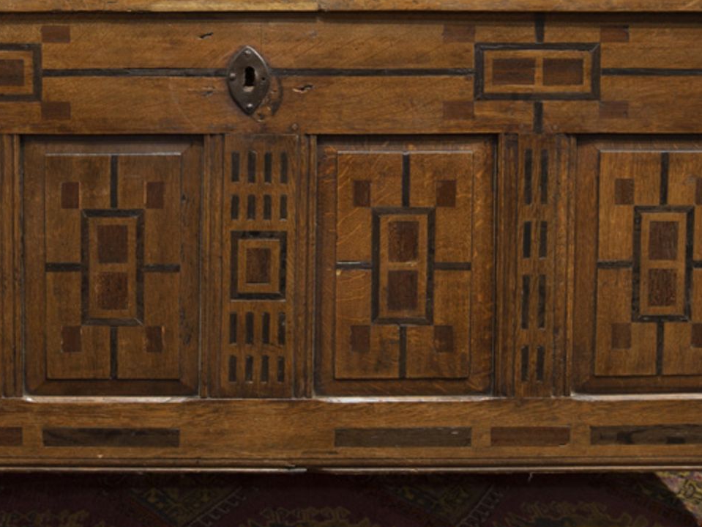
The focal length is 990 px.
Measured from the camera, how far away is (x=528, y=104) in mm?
1595

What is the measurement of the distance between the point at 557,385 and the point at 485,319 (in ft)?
0.51

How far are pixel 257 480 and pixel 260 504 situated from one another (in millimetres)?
108

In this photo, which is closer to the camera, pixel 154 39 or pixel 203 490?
pixel 154 39

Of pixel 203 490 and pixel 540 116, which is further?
pixel 203 490

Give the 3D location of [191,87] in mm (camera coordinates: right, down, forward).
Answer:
(-253, -278, 1533)

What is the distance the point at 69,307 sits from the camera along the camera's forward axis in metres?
1.57

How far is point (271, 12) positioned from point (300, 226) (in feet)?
1.12

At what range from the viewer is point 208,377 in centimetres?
161

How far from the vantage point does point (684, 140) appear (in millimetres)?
1642

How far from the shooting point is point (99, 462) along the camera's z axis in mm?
1598

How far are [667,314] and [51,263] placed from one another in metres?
1.00

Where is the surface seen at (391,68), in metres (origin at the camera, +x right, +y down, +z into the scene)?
(0.06, -0.31, 1.56)

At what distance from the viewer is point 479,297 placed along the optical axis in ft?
5.41

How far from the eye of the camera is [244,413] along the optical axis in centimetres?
161

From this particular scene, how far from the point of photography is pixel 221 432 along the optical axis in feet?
5.30

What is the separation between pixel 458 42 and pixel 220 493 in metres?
0.96

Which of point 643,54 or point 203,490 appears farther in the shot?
point 203,490

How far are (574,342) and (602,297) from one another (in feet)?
0.28

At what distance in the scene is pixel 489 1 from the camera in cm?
155

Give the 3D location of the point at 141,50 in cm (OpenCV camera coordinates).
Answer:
(-33, -34, 151)
